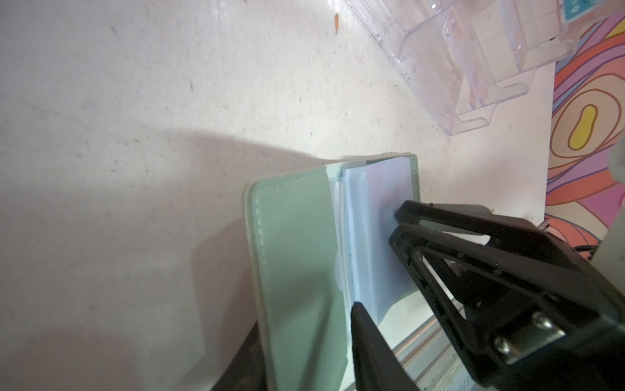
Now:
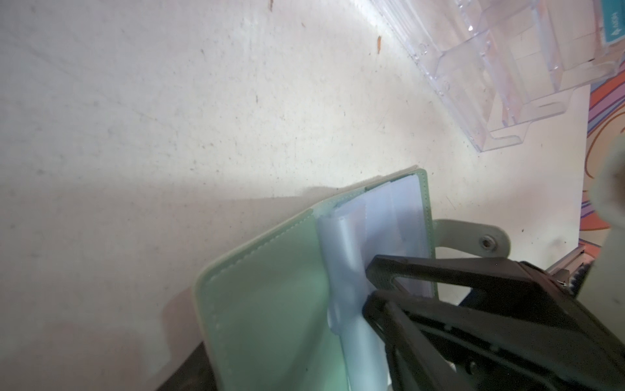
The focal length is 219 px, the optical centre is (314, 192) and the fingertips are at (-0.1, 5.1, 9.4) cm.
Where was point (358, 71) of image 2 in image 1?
[315, 53]
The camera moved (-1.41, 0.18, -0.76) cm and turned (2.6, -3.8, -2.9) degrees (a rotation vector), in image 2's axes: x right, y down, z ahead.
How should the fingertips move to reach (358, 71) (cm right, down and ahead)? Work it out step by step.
Match in image 1: (315, 53)
Lens distortion: small
With the camera's turn undone = (315, 53) rotated by (-2.6, 3.8, 2.9) degrees = (336, 67)
Disparity in x = 336 - 358 = -22 px
Pixels from centre = 336 - 314 = 22 px
Depth = (focal length * move right - pixels from centre * move ahead) / disparity = (219 * (-1.41) - 22 * (-0.76)) / (-22) = (-308.79 - (-16.72)) / (-22) = -292.07 / (-22) = 13.3 cm
Right of the camera: about 2.7 cm
Down from the camera: about -6.9 cm
From the fingertips = (right, down, depth) - fingertips = (2.7, -6.9, 13.3) - (-0.1, 5.1, 9.4) = (2.8, -12.0, 3.9) cm
Would the fingertips close on that exact spot? no
